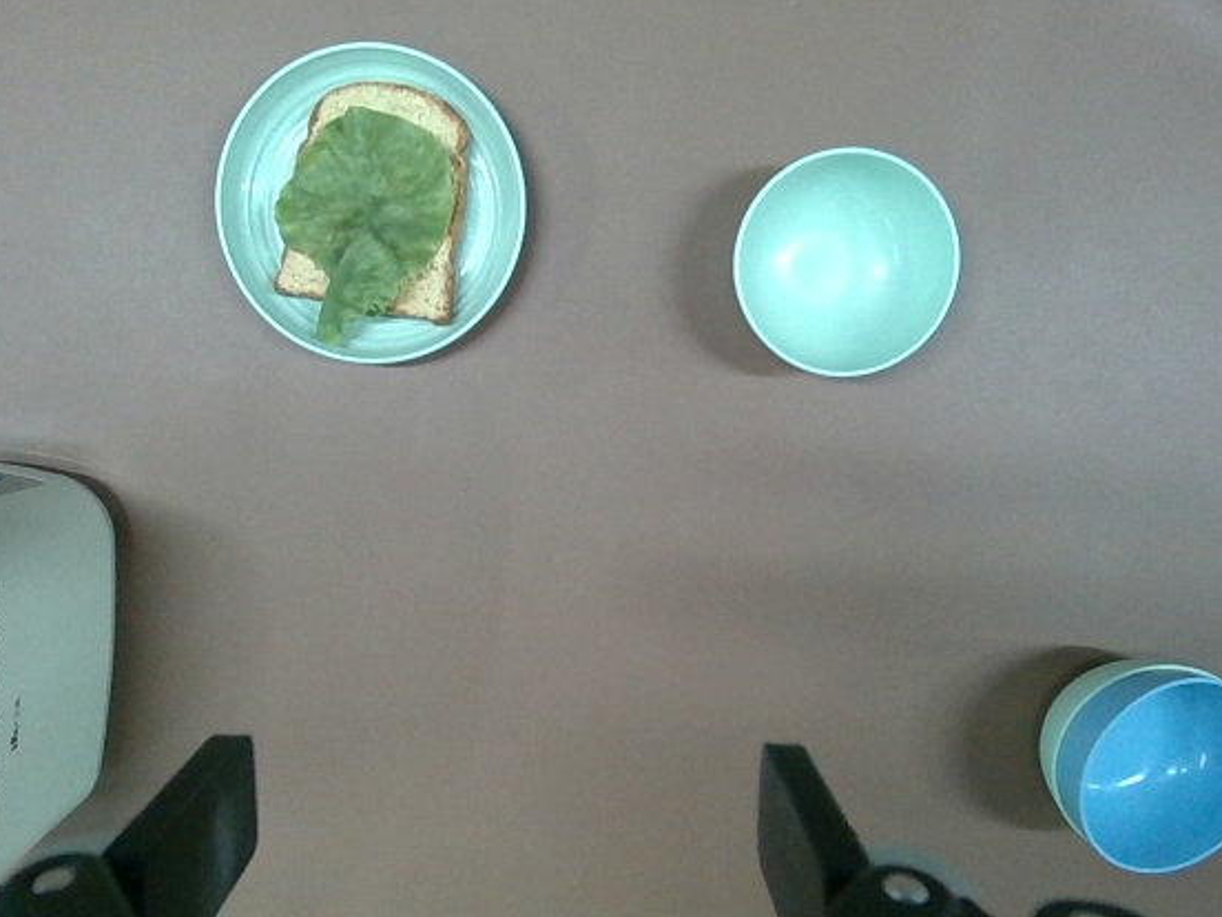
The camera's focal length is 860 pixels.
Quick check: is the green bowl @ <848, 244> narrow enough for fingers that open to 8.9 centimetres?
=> no
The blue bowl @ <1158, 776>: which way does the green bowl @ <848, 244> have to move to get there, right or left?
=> right
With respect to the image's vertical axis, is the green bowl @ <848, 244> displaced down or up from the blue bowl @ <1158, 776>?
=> up
